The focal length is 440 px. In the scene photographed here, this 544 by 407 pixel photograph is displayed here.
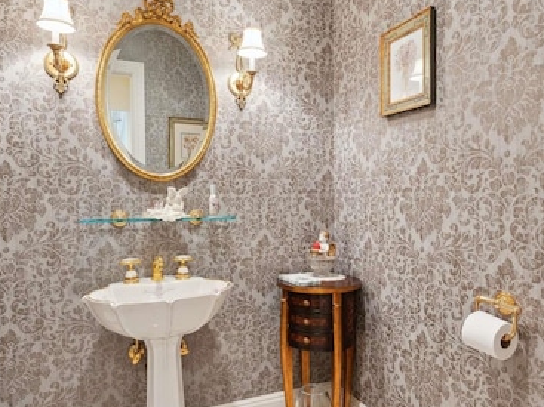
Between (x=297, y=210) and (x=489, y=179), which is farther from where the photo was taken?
(x=297, y=210)

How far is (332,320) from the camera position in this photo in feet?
6.97

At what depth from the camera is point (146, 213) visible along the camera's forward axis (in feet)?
7.10

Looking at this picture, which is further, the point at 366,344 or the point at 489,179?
the point at 366,344

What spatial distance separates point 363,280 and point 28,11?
6.65 feet

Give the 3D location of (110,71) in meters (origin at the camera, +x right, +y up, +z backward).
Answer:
(-0.77, 0.63, -2.13)

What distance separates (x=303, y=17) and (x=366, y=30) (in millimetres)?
438

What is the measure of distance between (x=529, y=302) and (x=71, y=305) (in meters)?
1.89

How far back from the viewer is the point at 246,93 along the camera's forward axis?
238 centimetres

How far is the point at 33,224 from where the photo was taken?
200 centimetres

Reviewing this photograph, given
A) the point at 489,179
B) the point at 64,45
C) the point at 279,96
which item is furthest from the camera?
the point at 279,96

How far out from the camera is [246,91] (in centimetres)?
237

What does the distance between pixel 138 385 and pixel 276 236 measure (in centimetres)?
103

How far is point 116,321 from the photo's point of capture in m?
1.76

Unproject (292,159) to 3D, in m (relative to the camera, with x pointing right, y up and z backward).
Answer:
(0.12, 0.25, -2.49)

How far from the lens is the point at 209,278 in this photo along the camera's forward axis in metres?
2.29

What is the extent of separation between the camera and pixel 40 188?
202 centimetres

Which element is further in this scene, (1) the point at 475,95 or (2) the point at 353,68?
(2) the point at 353,68

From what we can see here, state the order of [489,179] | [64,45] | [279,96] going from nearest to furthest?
[489,179] → [64,45] → [279,96]

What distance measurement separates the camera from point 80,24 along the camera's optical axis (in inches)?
82.3

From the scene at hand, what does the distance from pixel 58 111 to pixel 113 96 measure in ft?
0.83

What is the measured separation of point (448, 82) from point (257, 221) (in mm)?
1172

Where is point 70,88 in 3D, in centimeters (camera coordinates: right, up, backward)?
(-93, 53, -207)
